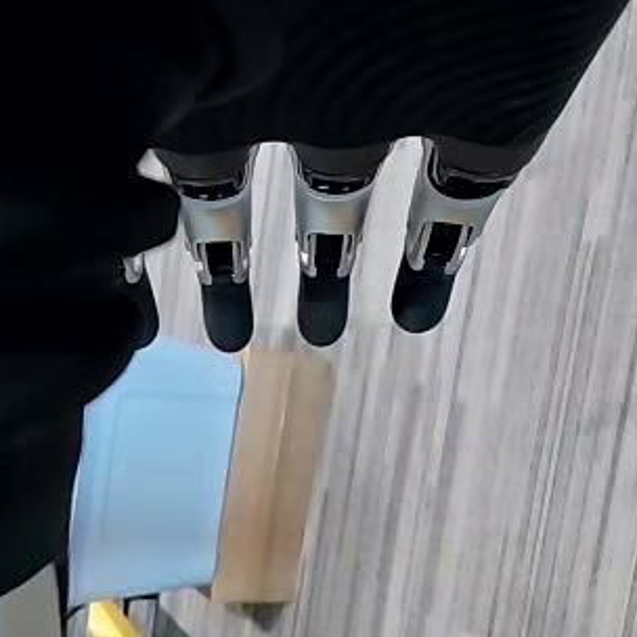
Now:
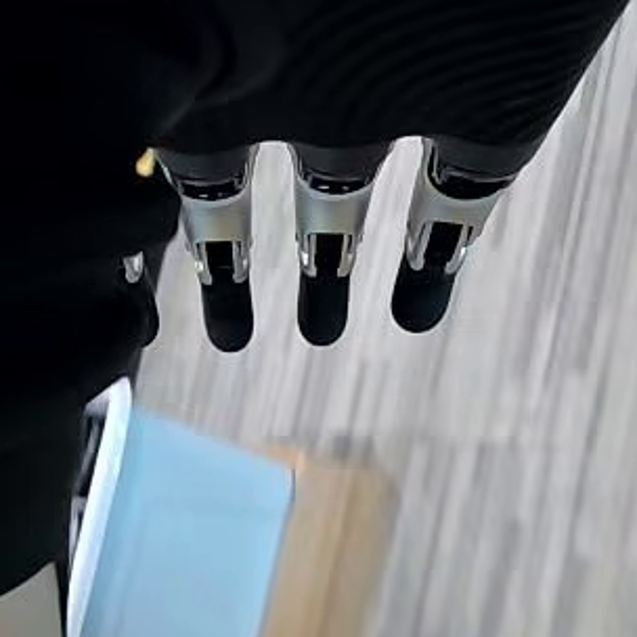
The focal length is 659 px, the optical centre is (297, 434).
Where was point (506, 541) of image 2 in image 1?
[410, 400]
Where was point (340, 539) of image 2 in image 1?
[286, 414]
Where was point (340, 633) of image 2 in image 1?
[292, 490]
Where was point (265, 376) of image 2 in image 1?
hidden
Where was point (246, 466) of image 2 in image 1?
[201, 358]
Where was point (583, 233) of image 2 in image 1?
hidden
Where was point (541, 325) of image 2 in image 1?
hidden
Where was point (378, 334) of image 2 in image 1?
hidden
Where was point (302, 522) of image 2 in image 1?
[253, 402]
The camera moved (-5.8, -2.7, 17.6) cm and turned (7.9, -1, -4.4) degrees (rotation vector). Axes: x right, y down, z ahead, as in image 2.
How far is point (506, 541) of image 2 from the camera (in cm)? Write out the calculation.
Same point in image 1: (410, 400)
Lens distortion: small
Without the rotation = (410, 400) rotated by (-7.9, 1, 4.4) degrees = (421, 500)
Parallax in x = 421 − 506 = -85 px
Pixels from centre = 421 − 297 = 124 px
Depth = (focal length × move right − pixels from centre × move ahead) / parallax = (659 × (-5.8) − 124 × 17.6) / (-85) = (-3822.2 − 2182.4) / (-85) = -6004.6 / (-85) = 70.6 cm
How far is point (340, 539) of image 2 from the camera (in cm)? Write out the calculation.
Same point in image 1: (286, 414)
Lens distortion: small
Without the rotation = (286, 414) rotated by (-7.9, 1, 4.4) degrees = (296, 505)
Parallax in x = 296 − 340 = -44 px
Pixels from centre = 296 − 297 = -1 px
Depth = (focal length × move right − pixels from centre × move ahead) / parallax = (659 × (-5.8) − (-1) × 17.6) / (-44) = (-3822.2 − (-17.6)) / (-44) = -3804.6 / (-44) = 86.5 cm
